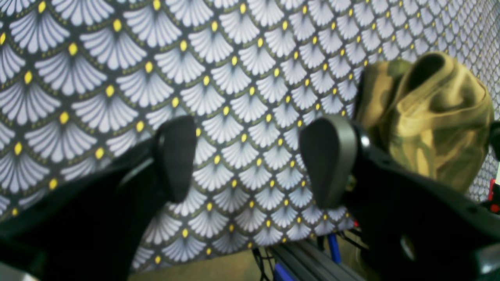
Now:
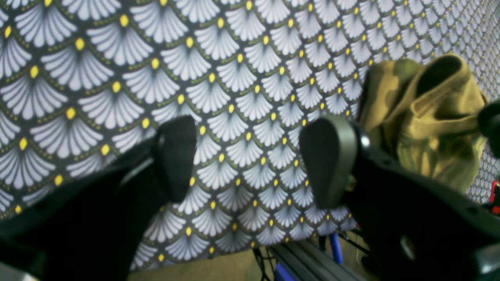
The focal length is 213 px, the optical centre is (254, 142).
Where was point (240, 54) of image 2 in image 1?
[234, 57]
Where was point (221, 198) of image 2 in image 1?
[217, 200]
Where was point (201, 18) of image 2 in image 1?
[195, 22]
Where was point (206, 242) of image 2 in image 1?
[202, 243]
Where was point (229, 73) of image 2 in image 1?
[224, 76]
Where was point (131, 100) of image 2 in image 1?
[125, 104]
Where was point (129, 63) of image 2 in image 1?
[123, 67]
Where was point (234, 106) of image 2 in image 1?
[228, 108]
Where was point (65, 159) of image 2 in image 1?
[59, 163]
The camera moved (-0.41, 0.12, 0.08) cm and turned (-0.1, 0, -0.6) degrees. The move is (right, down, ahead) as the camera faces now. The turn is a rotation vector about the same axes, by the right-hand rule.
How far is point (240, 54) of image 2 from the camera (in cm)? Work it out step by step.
Match in image 1: (234, 57)
Lens distortion: small
Without the rotation = (234, 57) rotated by (0.1, 0, 0.6) degrees = (235, 56)
Disparity in x = 235 - 240 = -5 px, too small to triangulate
Estimated depth ≈ 16.2 cm
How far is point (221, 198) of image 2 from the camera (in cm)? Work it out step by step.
Match in image 1: (217, 200)
Lens distortion: small
Without the rotation = (217, 200) rotated by (0.1, 0, 0.6) degrees = (216, 199)
Disparity in x = 216 - 221 = -5 px, too small to triangulate
Estimated depth ≈ 17.3 cm
